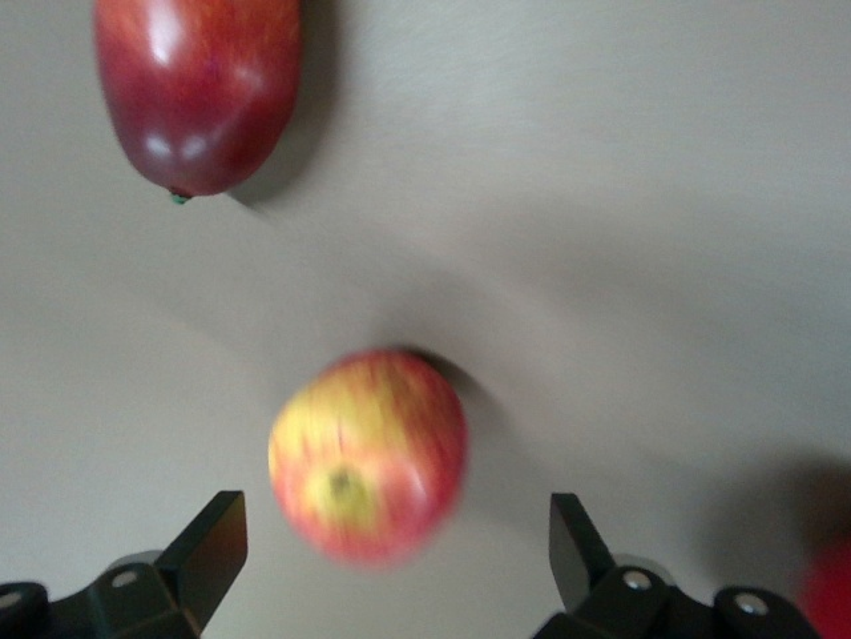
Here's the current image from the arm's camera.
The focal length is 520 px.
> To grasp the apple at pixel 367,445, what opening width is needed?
74 mm
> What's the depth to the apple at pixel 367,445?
164 mm
